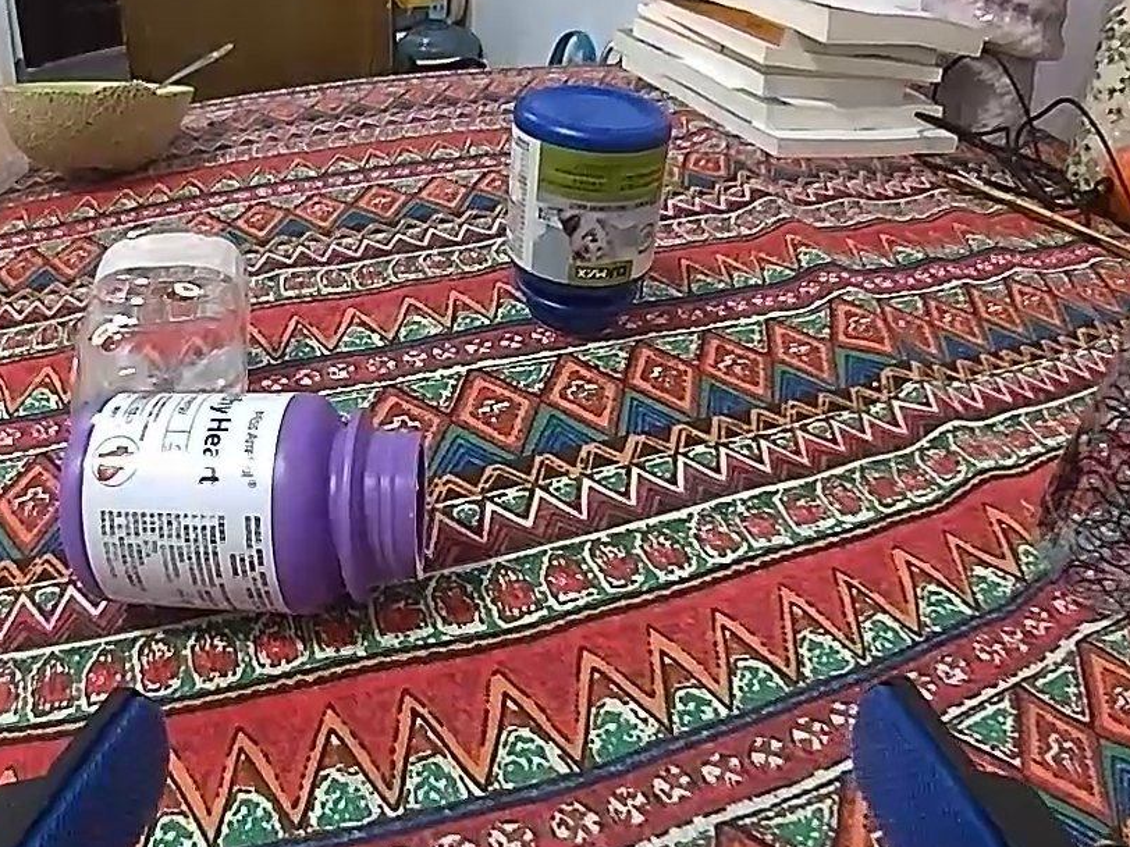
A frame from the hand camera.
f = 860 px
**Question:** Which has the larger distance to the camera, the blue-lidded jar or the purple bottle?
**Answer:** The blue-lidded jar

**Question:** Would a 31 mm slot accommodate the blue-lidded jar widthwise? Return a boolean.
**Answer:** False

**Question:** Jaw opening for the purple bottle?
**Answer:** 57 mm

